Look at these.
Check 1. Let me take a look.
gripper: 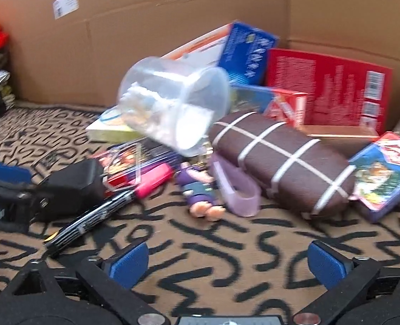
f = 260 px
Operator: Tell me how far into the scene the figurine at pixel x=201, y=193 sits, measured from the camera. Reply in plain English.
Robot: It's about 204mm away.
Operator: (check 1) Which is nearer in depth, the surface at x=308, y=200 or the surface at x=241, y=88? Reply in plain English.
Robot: The closer one is the surface at x=308, y=200.
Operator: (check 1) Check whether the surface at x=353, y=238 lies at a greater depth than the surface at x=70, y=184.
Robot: No.
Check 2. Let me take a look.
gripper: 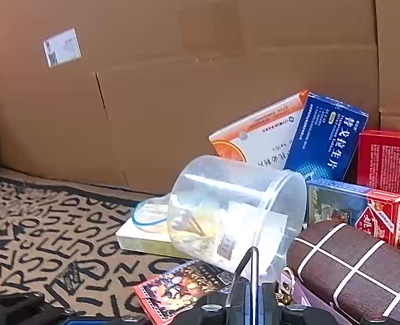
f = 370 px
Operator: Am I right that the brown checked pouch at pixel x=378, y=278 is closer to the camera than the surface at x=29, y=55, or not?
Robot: Yes.
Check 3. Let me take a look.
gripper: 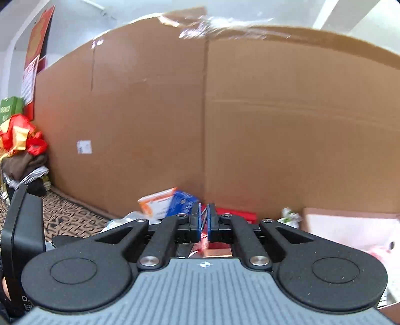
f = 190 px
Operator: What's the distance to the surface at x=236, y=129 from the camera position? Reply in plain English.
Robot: The depth is 369mm.
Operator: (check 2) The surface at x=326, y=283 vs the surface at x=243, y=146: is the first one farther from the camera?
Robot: No.
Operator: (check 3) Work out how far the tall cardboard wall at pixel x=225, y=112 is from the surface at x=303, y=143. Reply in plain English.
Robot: approx 169mm
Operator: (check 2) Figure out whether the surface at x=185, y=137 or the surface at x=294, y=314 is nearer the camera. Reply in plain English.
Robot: It's the surface at x=294, y=314.
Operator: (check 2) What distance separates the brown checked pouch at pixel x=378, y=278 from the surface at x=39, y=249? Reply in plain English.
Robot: That's roughly 385mm.
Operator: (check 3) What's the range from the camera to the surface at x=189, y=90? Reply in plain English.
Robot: 379mm or so.
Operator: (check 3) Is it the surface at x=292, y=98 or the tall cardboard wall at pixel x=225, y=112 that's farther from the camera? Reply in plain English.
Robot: Looks like the tall cardboard wall at pixel x=225, y=112.
